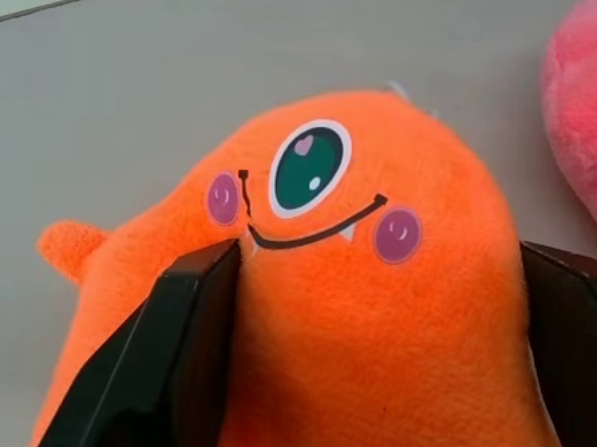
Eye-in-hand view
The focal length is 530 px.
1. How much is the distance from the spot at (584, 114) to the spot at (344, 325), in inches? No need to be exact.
3 inches
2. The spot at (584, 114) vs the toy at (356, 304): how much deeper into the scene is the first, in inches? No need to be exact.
1 inch
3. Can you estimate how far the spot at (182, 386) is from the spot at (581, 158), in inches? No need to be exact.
4 inches
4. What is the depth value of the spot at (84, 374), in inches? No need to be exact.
3 inches
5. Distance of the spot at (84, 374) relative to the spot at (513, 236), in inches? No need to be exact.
3 inches
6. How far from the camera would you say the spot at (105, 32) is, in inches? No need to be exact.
6 inches
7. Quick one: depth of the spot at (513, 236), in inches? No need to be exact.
4 inches
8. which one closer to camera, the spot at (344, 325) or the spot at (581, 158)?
The spot at (344, 325)
